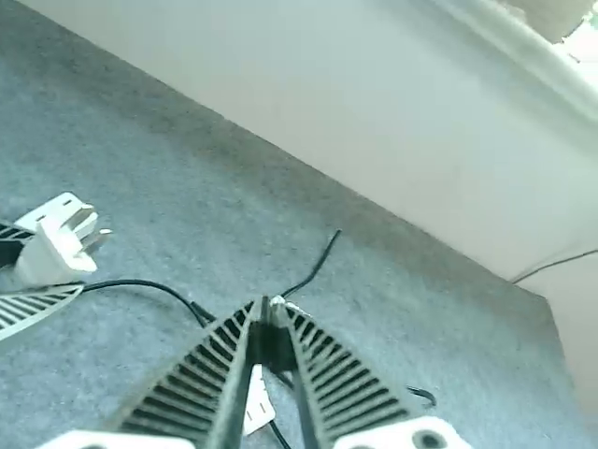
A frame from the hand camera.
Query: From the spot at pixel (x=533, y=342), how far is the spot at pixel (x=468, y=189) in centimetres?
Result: ~21.1 cm
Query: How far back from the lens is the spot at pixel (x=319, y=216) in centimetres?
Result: The camera is 45.7 cm from the spot at pixel (x=319, y=216).
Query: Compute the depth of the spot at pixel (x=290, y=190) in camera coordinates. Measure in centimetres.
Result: That's 45.9 cm.
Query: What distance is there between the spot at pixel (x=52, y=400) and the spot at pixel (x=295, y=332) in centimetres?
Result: 19.9 cm
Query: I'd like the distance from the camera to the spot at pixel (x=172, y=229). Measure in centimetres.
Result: It's 34.5 cm away.
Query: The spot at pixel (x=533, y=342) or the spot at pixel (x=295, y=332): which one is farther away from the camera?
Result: the spot at pixel (x=533, y=342)
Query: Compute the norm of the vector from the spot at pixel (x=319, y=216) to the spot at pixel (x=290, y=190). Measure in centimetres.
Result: Around 4.3 cm, point to point.
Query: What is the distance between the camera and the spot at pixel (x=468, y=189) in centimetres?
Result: The spot at pixel (x=468, y=189) sits about 54.3 cm away.
